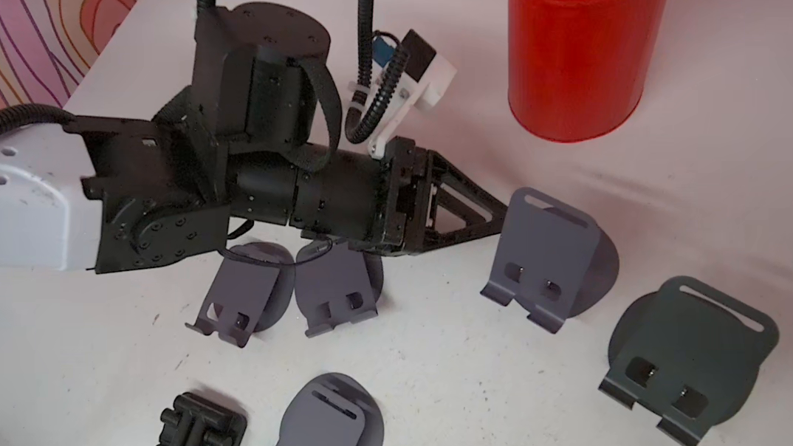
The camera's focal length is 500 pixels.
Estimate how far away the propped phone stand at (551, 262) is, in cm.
34.1
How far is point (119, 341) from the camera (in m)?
0.499
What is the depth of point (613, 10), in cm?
31.1
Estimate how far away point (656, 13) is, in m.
0.328
